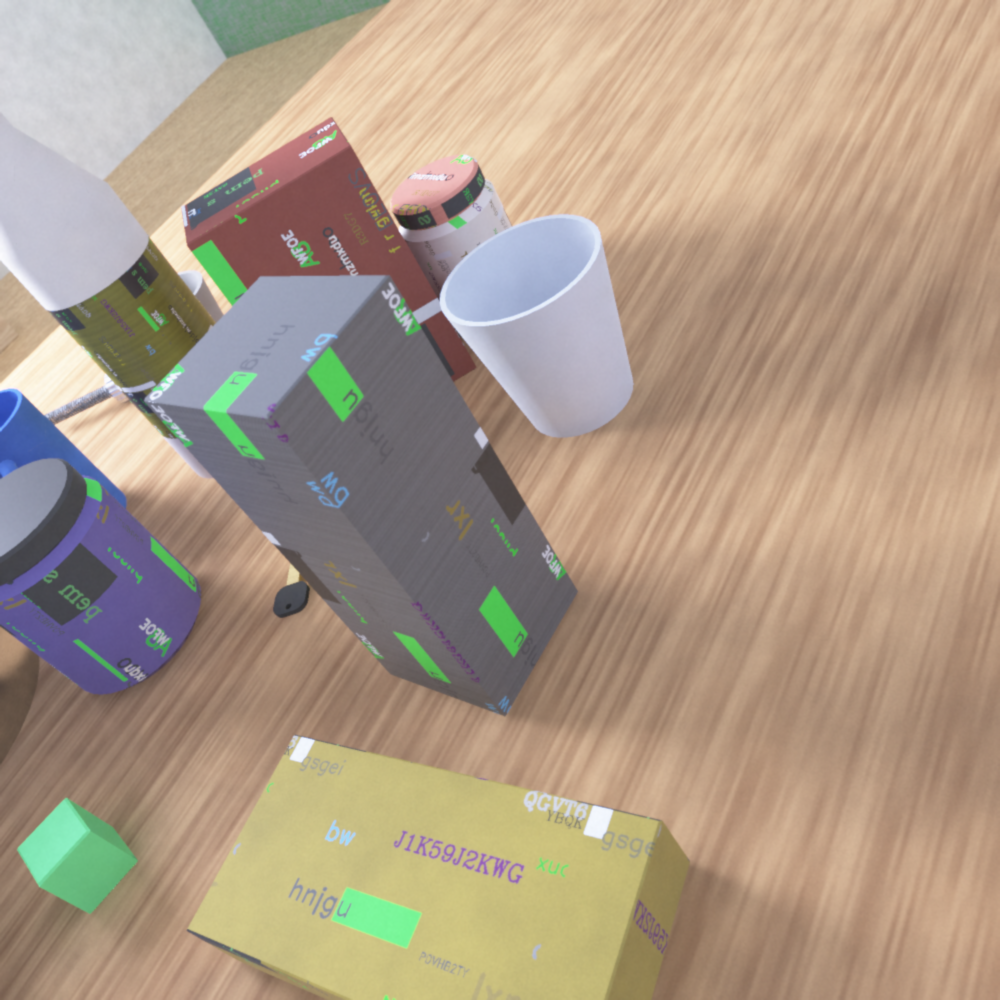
> How far should the jaws open to grab the block at (x=76, y=856)?
4.5 cm.
> Not the length, the width: how wide is the cup at (x=550, y=340)?
7.8 cm.
> Can you estimate how far the cup at (x=550, y=340) is from the box at (x=441, y=886)?
25.7 cm.
> Tell me how long the cup at (x=550, y=340) is, end to end.
11.6 cm.
> Depth to the key at (x=291, y=595), please.
52.9 cm.
